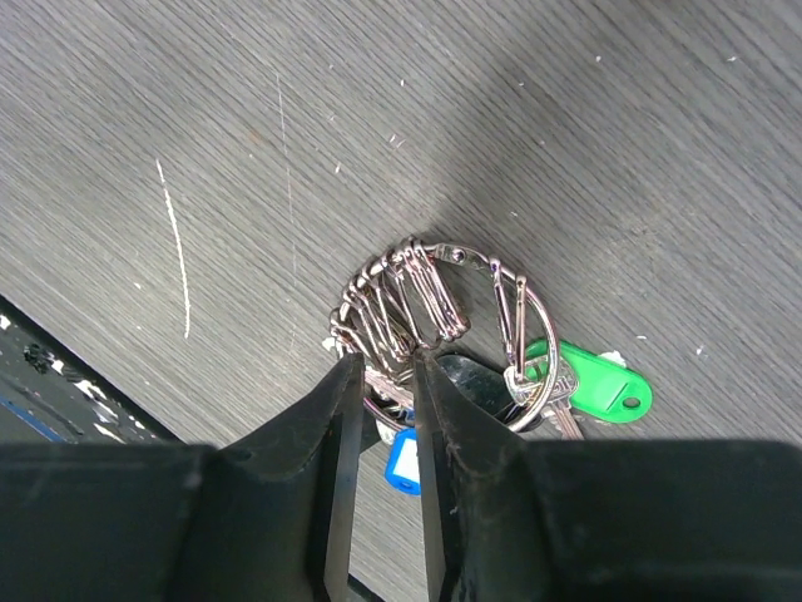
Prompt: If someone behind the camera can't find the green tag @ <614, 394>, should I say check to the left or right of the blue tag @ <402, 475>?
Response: right

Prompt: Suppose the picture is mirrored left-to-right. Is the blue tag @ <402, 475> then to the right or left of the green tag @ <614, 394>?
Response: right

